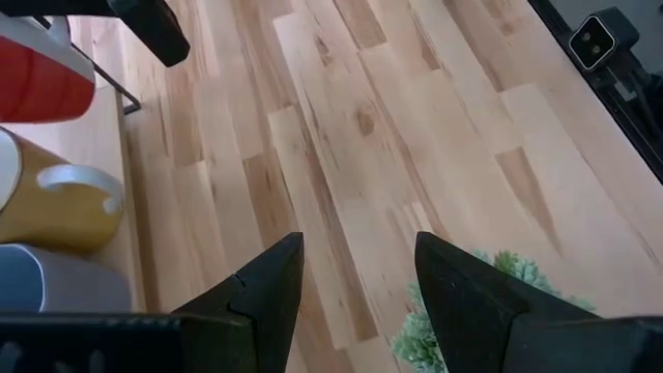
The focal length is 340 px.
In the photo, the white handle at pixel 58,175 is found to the left of the gripper.
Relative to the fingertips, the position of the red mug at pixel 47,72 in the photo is higher.
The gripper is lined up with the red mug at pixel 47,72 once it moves 23cm to the left and 5cm up.
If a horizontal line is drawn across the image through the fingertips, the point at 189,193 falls above it.
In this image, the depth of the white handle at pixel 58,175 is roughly 25cm.
